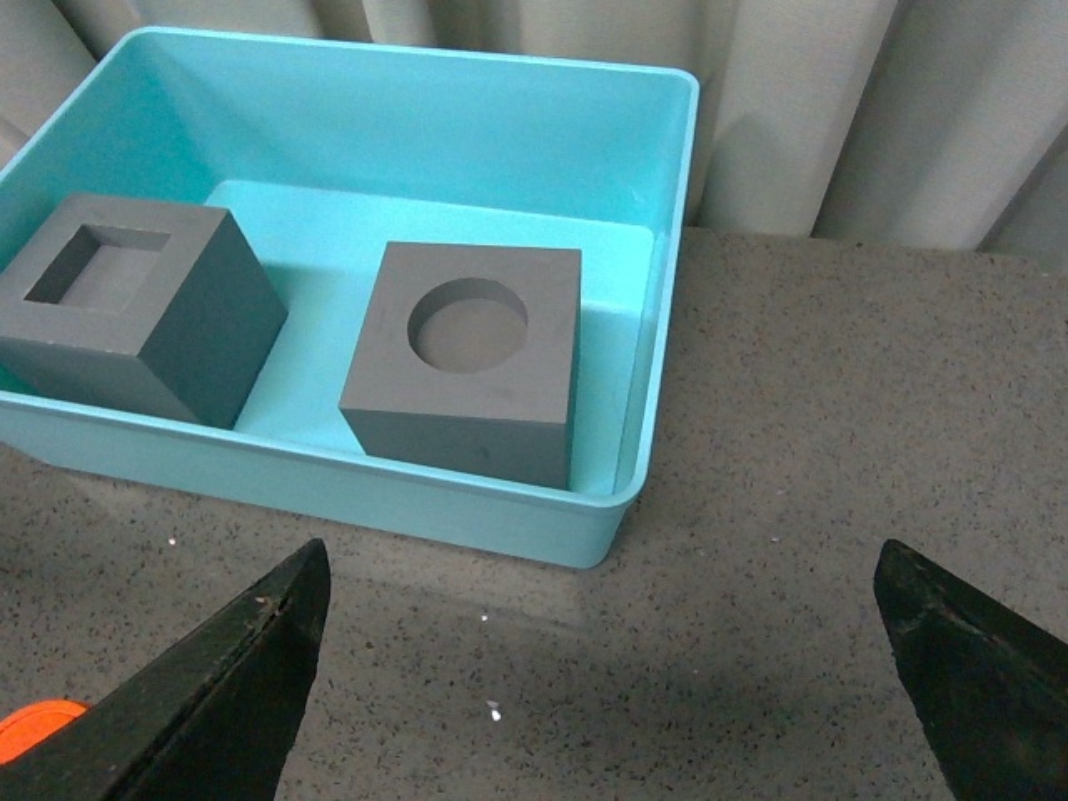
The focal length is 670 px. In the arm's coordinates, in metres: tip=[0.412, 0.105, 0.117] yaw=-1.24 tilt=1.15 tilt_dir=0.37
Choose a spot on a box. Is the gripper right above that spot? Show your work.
Box: pixel (339, 151)
Where the gripper would land: (590, 758)
Gap right in the image ≈ -0.144 m
Gap up in the image ≈ 0.328 m
Image right, in the arm's axes = (cos(yaw), sin(yaw)) = (cos(-1.24), sin(-1.24)) = (0.325, -0.946)
Image up, in the arm's axes = (-sin(yaw), cos(yaw)) = (0.946, 0.325)
Move = gap right × image right + gap up × image up = -0.144 × (0.325, -0.946) + 0.328 × (0.946, 0.325) = (0.263, 0.243) m
Target = tip + move = (0.412, 0.105) + (0.263, 0.243) = (0.675, 0.348) m
Distance to move = √(0.263² + 0.243²) = 0.358 m
Lined up (within 0.02 m)? 0.358 ≥ 0.02, so no
